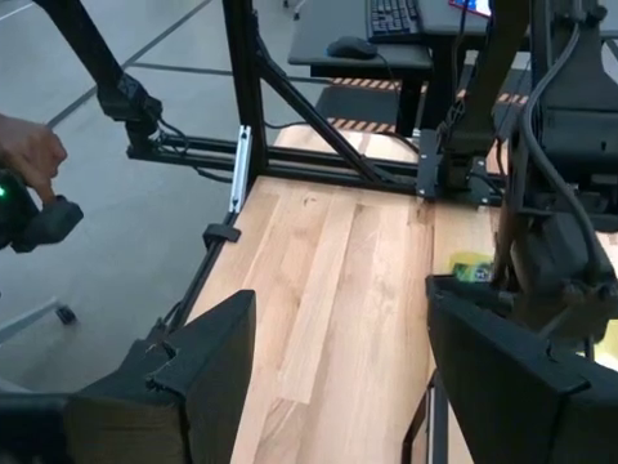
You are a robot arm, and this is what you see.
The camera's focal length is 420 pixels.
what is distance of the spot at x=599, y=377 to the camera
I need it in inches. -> Approximately 2.5 in.
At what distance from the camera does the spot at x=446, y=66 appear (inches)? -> Approximately 40.8 in.
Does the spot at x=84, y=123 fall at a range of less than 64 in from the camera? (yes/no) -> No.
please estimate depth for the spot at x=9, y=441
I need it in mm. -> Approximately 36 mm.
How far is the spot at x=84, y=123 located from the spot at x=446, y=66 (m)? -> Approximately 2.327 m.
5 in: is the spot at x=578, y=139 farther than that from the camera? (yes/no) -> Yes.
